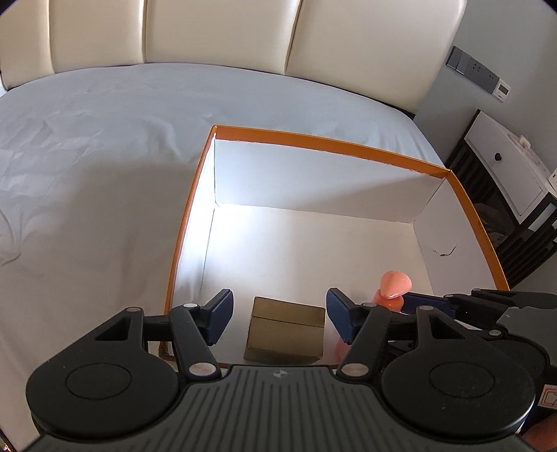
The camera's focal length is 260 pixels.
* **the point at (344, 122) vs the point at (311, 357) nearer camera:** point at (311, 357)
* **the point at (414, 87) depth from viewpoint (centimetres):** 66.3
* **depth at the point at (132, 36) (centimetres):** 55.2
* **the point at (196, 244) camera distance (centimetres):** 21.0
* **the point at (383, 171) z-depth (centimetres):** 29.1
